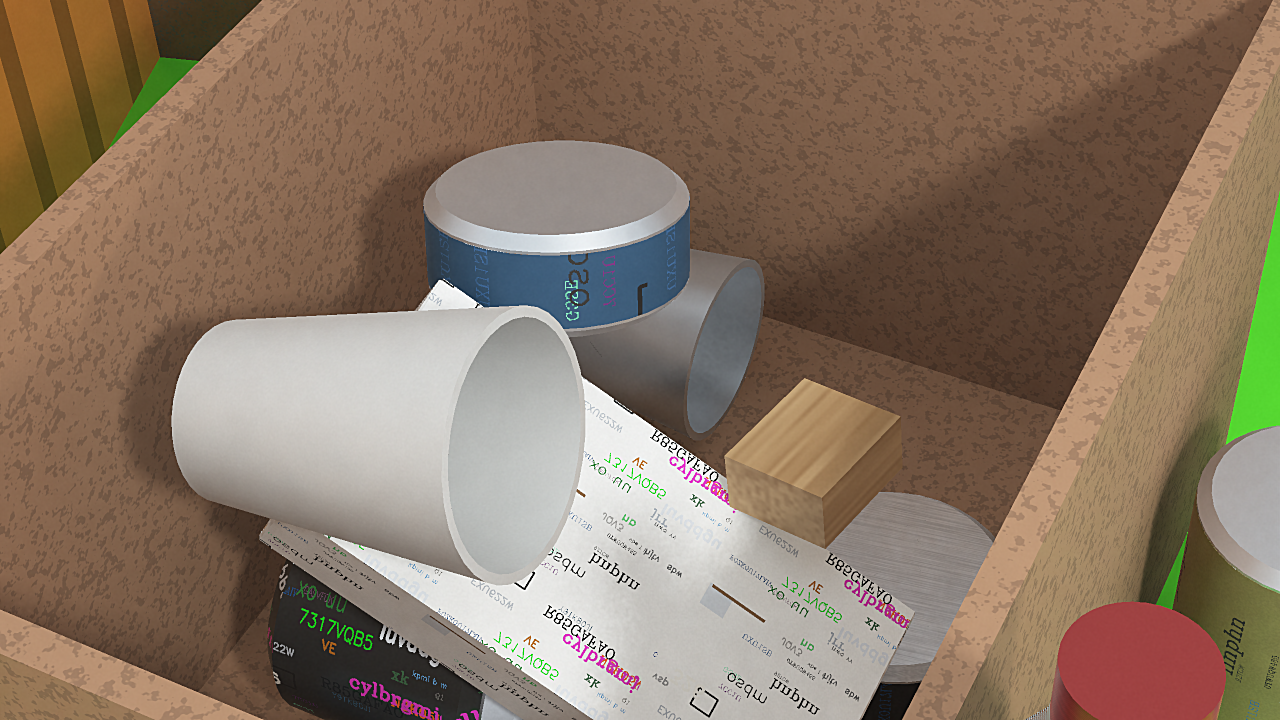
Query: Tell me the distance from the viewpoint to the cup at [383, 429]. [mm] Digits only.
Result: 588
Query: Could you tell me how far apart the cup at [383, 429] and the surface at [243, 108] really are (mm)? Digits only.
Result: 168
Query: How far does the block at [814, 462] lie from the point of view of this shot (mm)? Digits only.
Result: 688
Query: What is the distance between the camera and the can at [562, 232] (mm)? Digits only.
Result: 693
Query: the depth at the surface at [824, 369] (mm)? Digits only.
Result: 905
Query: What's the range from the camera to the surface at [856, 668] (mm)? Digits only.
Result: 706
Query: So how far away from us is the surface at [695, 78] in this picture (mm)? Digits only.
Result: 859
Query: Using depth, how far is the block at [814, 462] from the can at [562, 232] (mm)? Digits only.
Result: 103
